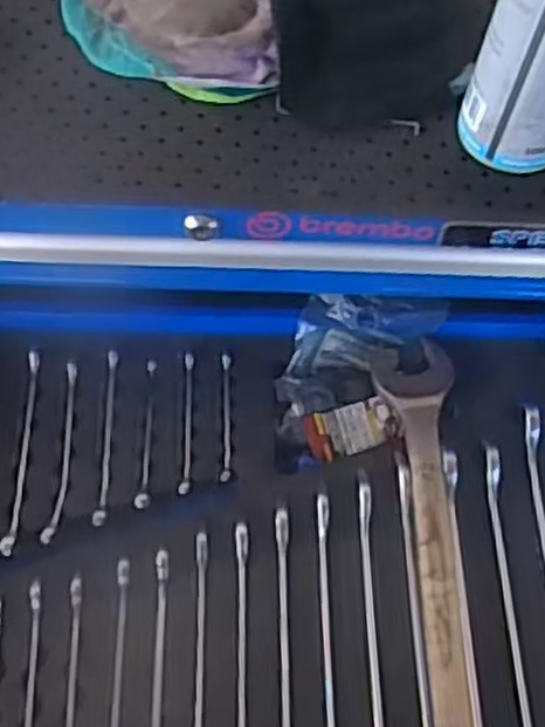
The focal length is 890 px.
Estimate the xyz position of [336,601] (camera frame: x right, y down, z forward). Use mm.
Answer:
(39, 148, 559)

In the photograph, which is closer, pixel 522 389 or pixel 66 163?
pixel 66 163

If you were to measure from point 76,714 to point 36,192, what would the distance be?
0.301 meters

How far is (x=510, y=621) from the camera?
55.5 centimetres

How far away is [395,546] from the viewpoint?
1.884ft

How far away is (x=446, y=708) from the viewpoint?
1.691 ft

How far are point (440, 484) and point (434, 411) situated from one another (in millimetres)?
53

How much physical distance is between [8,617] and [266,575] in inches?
6.23

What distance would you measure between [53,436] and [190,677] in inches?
7.23

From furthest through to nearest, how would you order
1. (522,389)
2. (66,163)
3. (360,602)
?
(522,389), (360,602), (66,163)

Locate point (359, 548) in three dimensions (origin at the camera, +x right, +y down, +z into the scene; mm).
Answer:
(55, 118, 572)

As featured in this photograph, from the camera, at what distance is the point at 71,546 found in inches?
22.20

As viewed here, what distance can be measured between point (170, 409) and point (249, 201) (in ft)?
0.568

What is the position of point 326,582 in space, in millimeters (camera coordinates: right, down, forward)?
(34, 137, 563)

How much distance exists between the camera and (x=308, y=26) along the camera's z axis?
1.828ft

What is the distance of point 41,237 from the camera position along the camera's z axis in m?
0.514

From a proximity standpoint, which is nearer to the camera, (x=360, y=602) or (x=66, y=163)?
(x=66, y=163)

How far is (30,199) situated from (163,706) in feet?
0.990

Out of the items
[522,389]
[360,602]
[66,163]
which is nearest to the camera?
[66,163]

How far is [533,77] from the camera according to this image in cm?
46.7

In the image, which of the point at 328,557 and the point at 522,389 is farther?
the point at 522,389

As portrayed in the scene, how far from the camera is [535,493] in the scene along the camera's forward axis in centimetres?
59.6

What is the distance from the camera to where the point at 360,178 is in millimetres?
518
